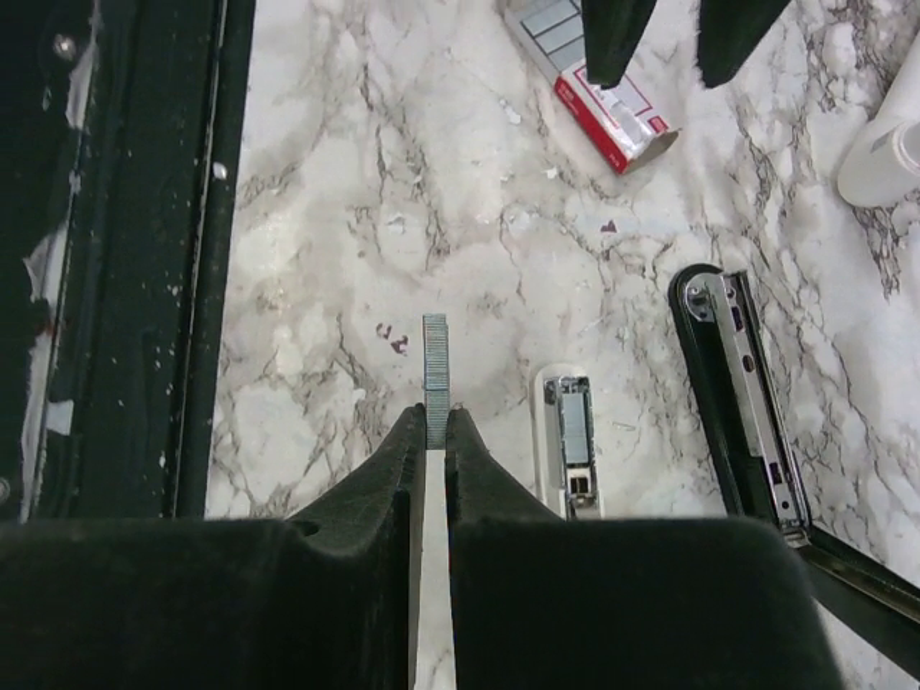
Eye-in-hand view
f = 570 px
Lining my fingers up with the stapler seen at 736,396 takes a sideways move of 14.8 cm right.
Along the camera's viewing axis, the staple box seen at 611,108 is 31.5 cm out.
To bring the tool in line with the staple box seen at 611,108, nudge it right.
